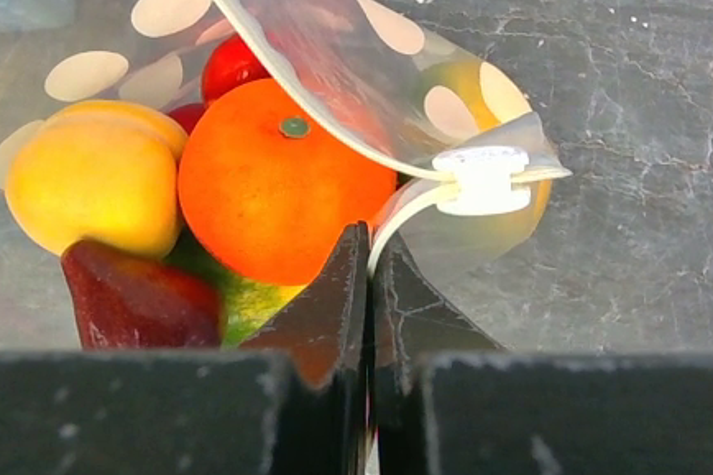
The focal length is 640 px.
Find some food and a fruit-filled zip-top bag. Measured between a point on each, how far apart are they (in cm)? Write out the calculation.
Food: at (133, 301), depth: about 19.8 cm
Fruit-filled zip-top bag: at (53, 140), depth: about 20.9 cm
Difference across the image: about 5.9 cm
Depth difference = 20.9 - 19.8 = 1.1 cm
Straight-line distance = sqrt(difference across the image^2 + depth difference^2) = sqrt(5.9^2 + 1.1^2) = 6.0 cm
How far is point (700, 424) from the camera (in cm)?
3.2
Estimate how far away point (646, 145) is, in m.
0.361
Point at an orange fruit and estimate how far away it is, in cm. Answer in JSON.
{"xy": [271, 189], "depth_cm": 20.4}
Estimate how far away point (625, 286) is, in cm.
35.3
